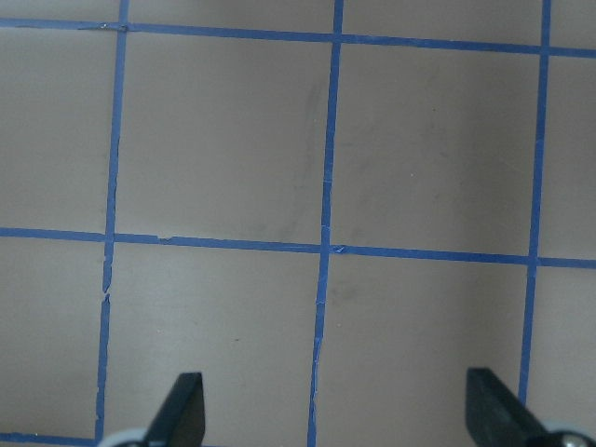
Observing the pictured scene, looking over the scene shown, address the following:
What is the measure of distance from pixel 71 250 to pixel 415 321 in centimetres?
40.1

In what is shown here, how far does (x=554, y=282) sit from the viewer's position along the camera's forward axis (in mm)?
494

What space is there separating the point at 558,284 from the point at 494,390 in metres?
0.438

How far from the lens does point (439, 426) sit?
0.496 meters

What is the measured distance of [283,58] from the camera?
489 millimetres

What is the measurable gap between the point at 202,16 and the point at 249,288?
31.3 cm

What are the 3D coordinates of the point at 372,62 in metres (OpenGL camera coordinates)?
(0.083, 0.184, -0.490)

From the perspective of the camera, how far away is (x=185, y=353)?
1.620ft

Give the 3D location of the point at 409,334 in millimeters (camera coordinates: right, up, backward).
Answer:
(126, -125, -495)

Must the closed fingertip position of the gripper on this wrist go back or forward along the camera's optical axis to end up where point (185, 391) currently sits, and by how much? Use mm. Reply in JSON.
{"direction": "back", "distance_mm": 30}

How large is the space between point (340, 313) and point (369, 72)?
27.6cm

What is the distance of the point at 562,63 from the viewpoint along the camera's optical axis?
490mm

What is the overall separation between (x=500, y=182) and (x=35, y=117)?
53.4cm

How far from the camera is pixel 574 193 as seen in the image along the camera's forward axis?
1.616ft

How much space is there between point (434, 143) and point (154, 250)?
34.1 cm

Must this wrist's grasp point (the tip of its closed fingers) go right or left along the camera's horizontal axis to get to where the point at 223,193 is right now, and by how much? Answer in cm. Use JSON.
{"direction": "left", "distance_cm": 9.9}

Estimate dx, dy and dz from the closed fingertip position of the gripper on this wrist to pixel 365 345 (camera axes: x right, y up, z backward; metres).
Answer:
(0.064, -0.080, -0.334)

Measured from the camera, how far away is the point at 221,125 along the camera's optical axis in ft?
1.609

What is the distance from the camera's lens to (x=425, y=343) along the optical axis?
495 millimetres

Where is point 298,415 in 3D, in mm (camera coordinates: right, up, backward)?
(-1, -219, -495)

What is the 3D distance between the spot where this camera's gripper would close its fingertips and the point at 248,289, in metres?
0.340

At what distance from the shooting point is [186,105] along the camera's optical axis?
0.490 meters
